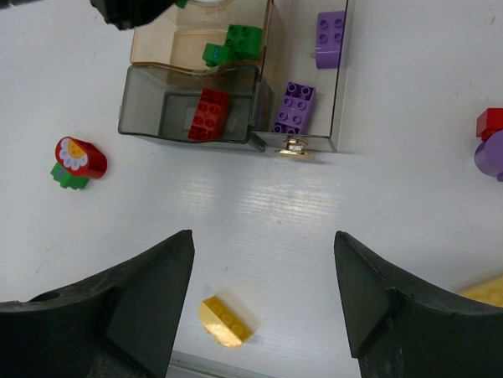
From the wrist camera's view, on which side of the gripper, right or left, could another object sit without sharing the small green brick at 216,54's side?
right

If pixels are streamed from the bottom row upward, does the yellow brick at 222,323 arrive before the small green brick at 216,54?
yes

